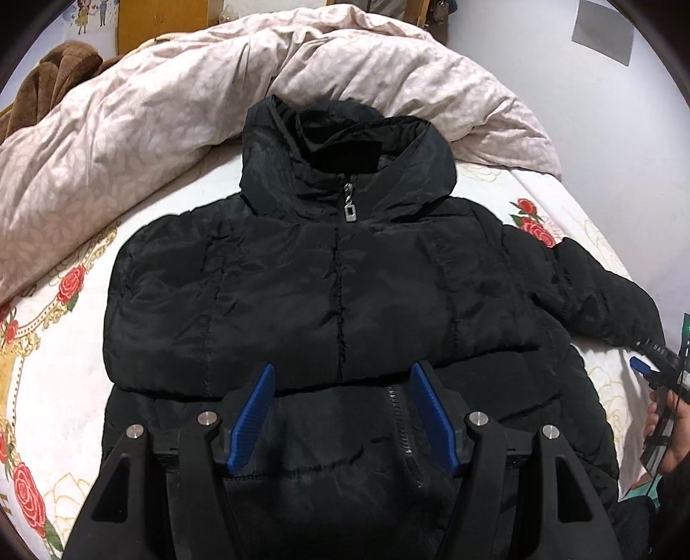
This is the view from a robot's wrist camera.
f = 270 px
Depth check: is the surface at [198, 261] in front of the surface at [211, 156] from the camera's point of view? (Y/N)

Y

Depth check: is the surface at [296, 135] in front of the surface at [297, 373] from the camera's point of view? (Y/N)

N

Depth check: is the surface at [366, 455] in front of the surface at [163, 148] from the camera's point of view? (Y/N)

Y

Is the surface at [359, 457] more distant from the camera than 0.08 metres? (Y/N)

Y

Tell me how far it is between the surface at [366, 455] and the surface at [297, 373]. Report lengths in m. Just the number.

0.074

